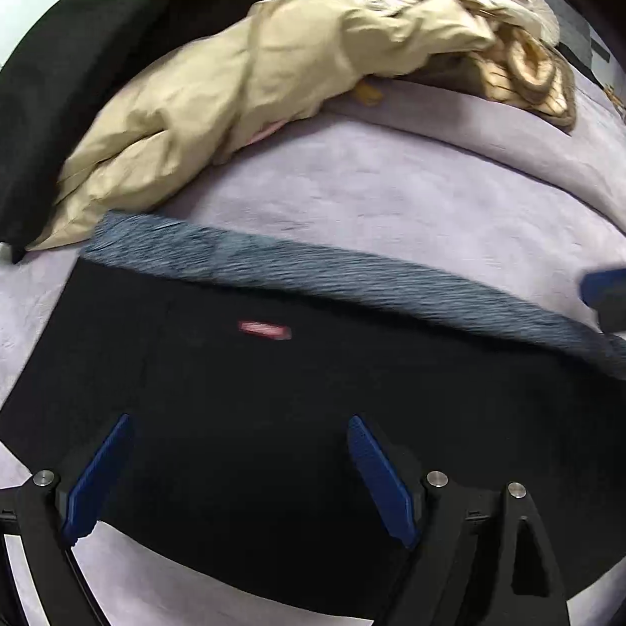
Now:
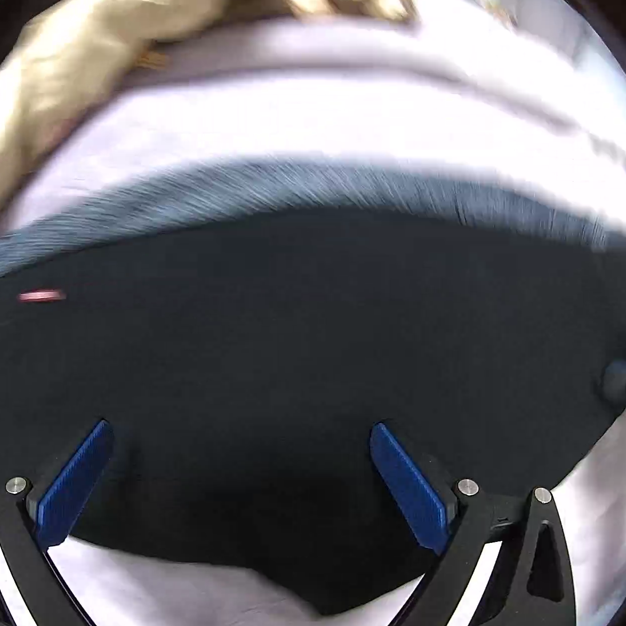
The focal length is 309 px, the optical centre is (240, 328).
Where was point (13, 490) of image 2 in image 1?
on the gripper
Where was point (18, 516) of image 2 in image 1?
on the gripper
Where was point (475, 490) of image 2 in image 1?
on the gripper
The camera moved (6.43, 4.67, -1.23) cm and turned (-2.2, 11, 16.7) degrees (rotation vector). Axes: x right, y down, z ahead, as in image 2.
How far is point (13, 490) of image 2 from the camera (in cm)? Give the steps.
In image 1: it moves with the camera, so can't triangulate
Depth by eye ≈ 6.0 cm
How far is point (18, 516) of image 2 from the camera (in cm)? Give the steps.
In image 1: it moves with the camera, so can't triangulate
Depth by eye ≈ 5.0 cm
